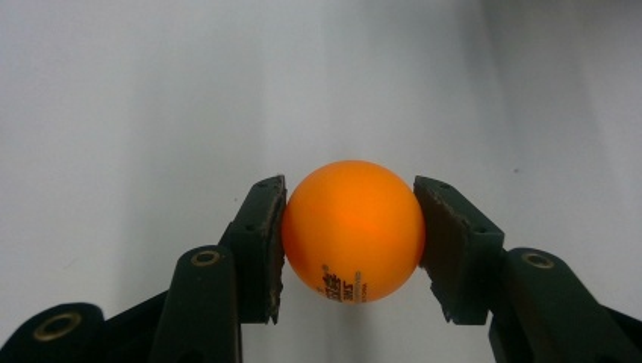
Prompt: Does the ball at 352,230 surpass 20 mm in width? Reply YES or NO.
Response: YES

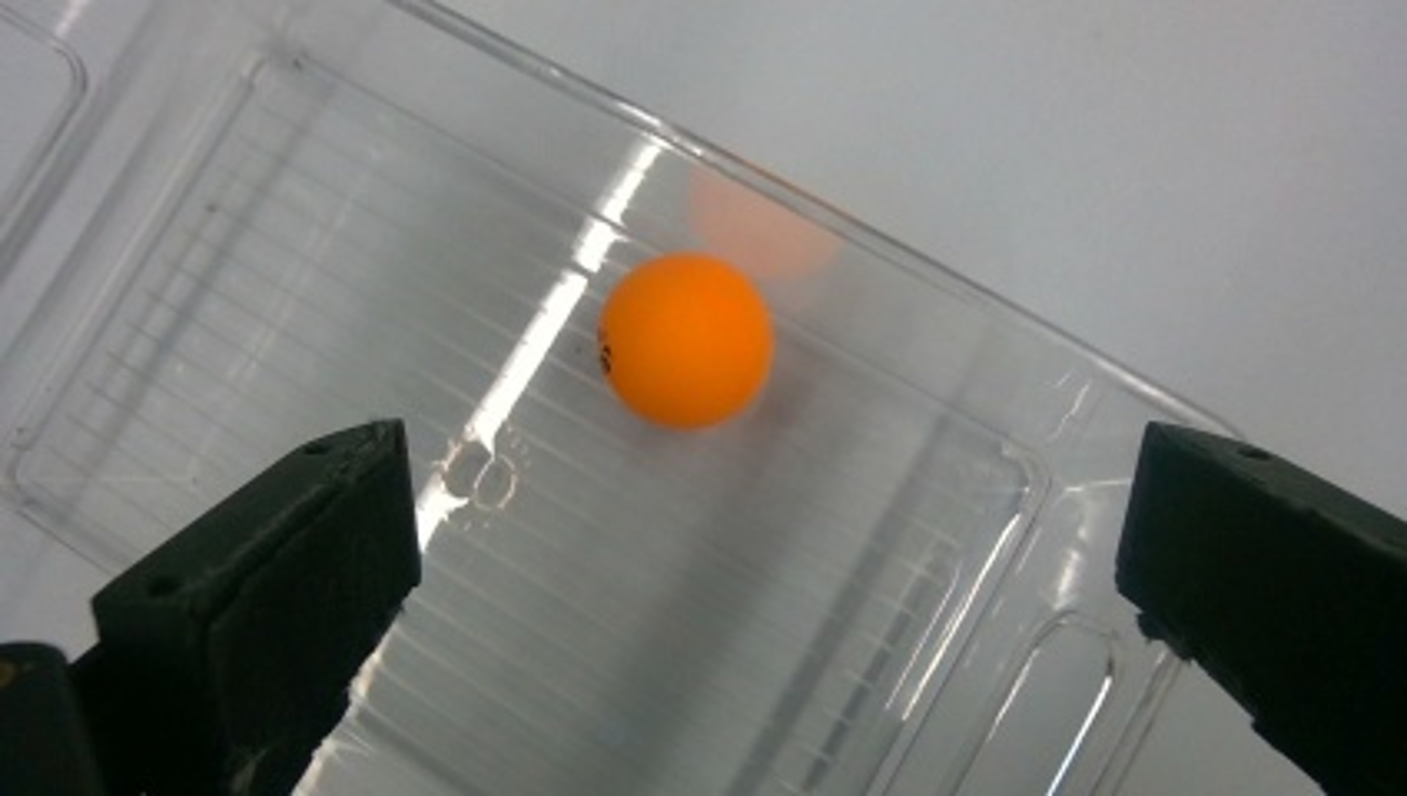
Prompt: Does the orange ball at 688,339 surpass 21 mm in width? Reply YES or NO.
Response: YES

